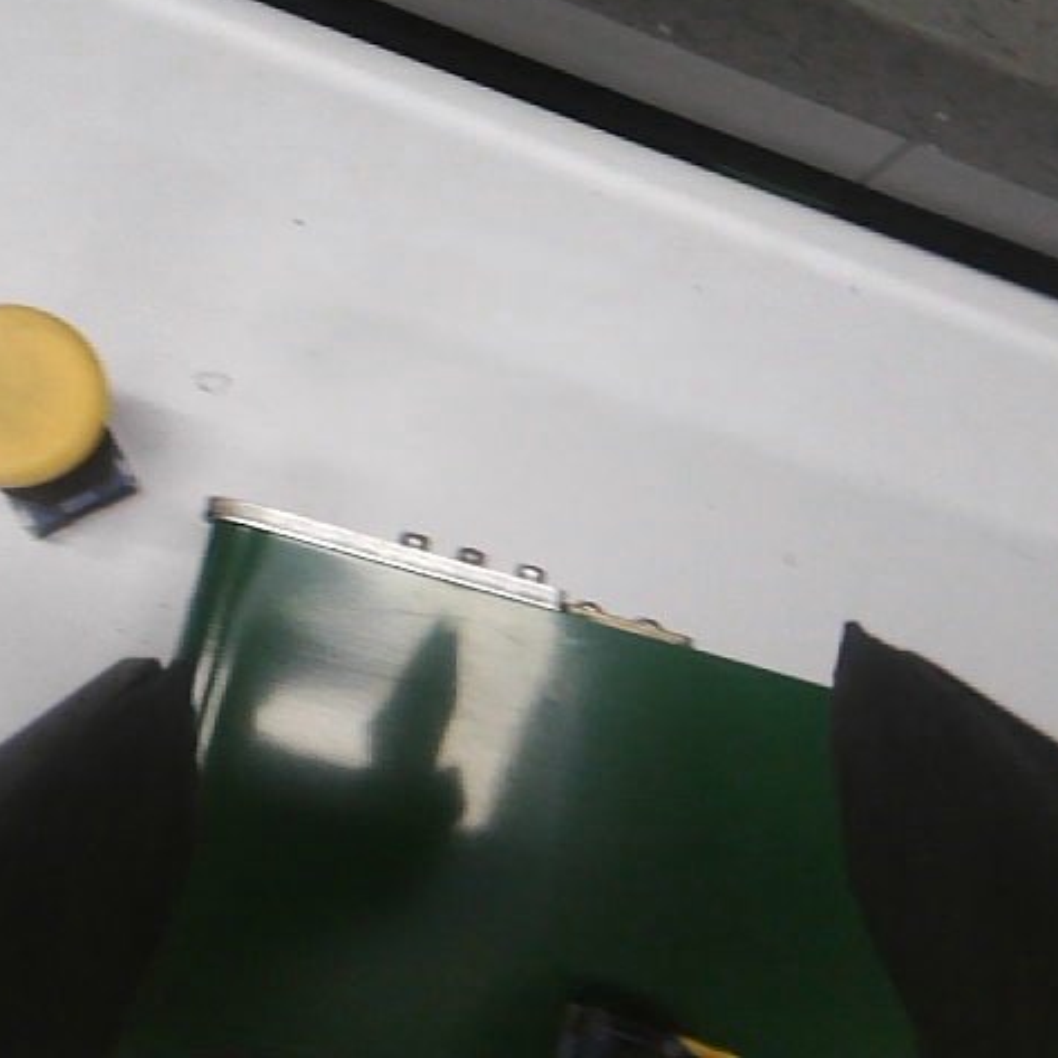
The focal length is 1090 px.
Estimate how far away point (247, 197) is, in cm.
31.9
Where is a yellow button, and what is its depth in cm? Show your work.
Pixel: (7, 381)
Endpoints: (10, 305), (10, 486)
Apparent size = 486 - 305 = 181 px
Physical size ≈ 3.8 cm
Depth = focal length · physical size / apparent size = 1090 · 3.8 / 181 = 22.9 cm
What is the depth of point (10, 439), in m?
0.223
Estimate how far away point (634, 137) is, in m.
0.357
